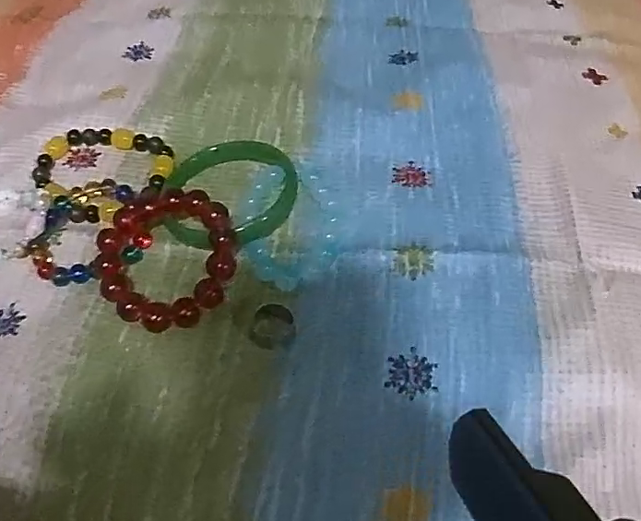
Q: From the camera's point of view, is the spot at pixel column 222, row 496 or the spot at pixel column 635, row 241 farther away?
A: the spot at pixel column 635, row 241
Q: If I'm looking through this camera, how far away is the spot at pixel column 627, row 264?
A: around 10.5 in
Q: Distance of the spot at pixel column 589, row 286 from the lens?
A: around 10.2 in
Q: What's the extra depth of the spot at pixel column 92, row 176 beyond the spot at pixel column 327, row 499?
A: around 4.3 in
